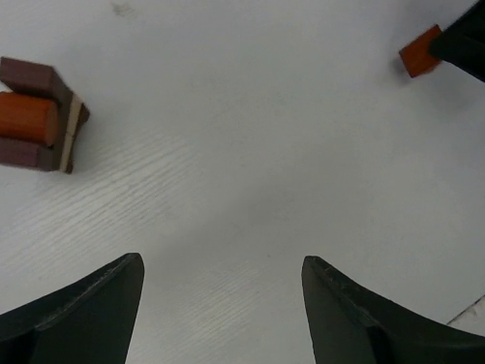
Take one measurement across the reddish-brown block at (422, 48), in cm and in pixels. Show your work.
Physical span ~ 3.0 cm
Edge pixels: (416, 39), (435, 66)
Span in pixels = sqrt((435 - 416)**2 + (66 - 39)**2) = 33 px
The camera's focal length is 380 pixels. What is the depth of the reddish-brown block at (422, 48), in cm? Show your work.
Distance = focal length * physical span / span in pixels = 380 * 3.0 / 33 = 34.5 cm
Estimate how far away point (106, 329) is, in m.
0.112
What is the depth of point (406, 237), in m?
0.397
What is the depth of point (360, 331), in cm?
8.2
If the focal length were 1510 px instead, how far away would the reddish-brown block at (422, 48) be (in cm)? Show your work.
Distance = focal length * physical span / span in pixels = 1510 * 3.0 / 33 = 137.3 cm
